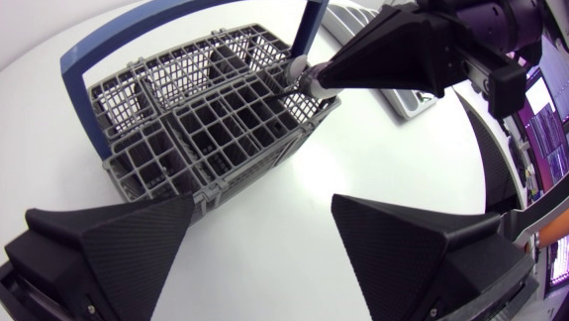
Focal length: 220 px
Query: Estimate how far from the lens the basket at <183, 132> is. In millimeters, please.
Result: Roughly 160 millimeters.
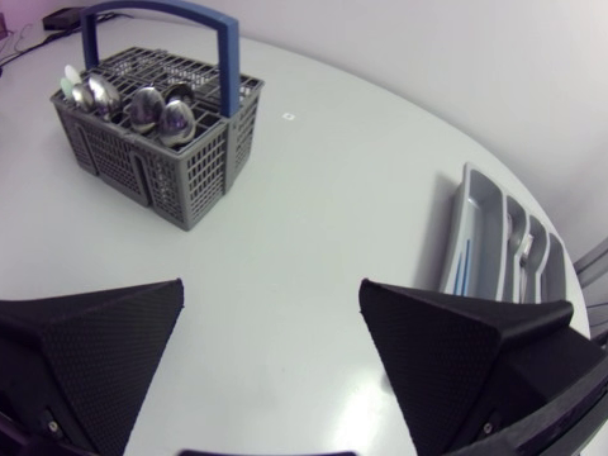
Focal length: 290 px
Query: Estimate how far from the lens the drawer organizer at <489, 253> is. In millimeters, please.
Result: Roughly 360 millimeters.
